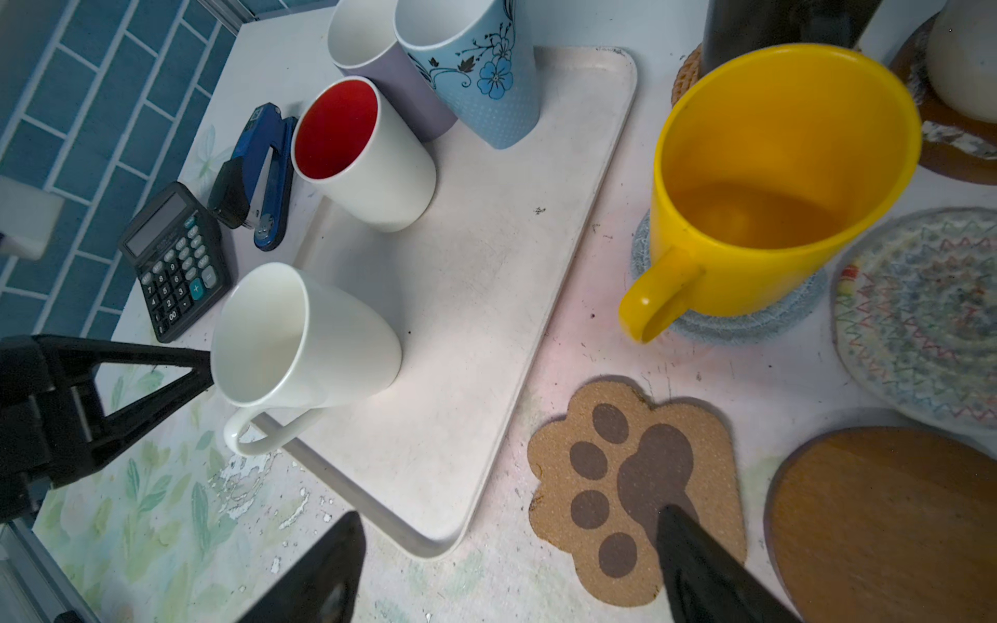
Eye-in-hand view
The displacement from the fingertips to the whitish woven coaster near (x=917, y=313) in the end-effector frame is 21cm right, 1cm up and 10cm forward.
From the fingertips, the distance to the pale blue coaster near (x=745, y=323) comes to 19cm.
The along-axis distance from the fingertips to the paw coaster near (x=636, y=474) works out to 9cm.
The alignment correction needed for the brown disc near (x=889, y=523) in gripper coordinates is 18cm right and 6cm down.
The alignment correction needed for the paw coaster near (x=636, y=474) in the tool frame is 8cm right and 8cm down.
